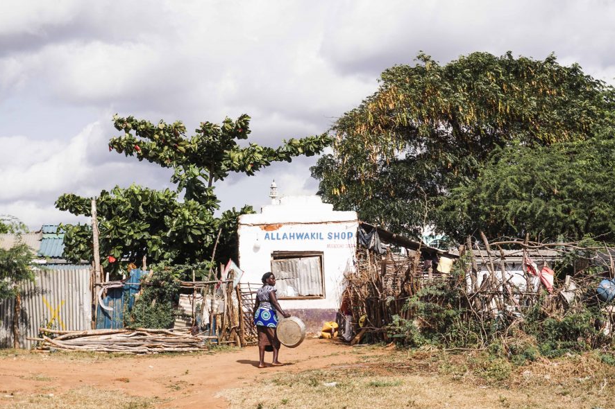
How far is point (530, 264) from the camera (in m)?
13.44
